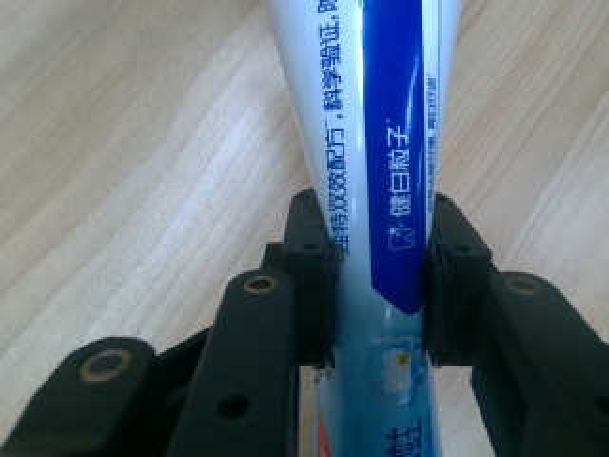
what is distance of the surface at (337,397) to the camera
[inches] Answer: 3.5
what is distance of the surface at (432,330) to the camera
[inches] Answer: 3.2
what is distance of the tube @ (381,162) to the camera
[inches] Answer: 3.0
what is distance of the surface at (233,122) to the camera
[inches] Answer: 6.5
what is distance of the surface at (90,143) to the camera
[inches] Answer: 6.3
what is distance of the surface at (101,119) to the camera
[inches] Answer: 6.4
